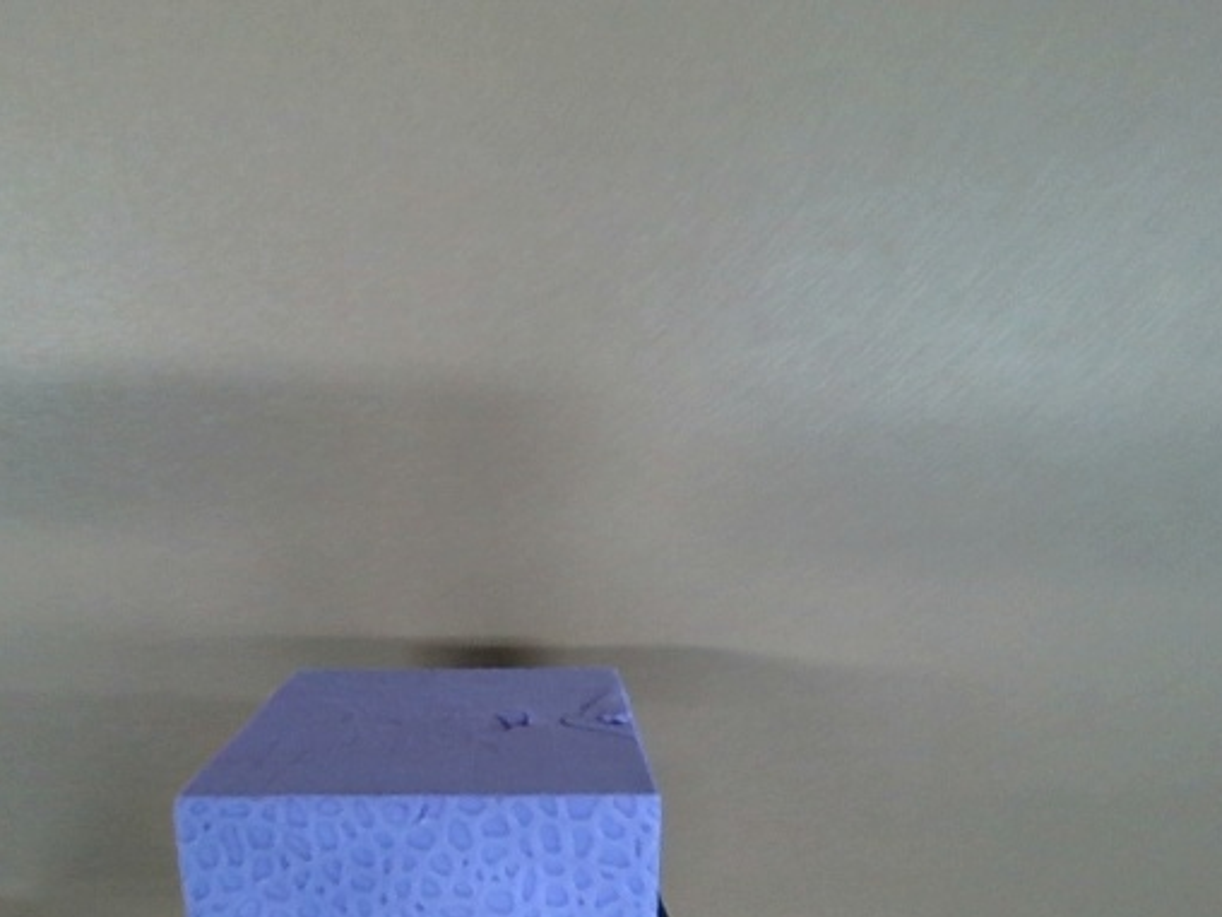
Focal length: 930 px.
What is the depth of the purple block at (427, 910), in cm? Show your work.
Physical span ≈ 6.1 cm
Opposite edges: (188, 910), (655, 910)
Span in the image = 655 - 188 = 467 px
Distance = focal length × physical span / span in the image = 930 × 6.1 / 467 = 12.1 cm
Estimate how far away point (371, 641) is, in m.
0.201
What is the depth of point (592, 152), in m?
0.178
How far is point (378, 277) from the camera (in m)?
0.185
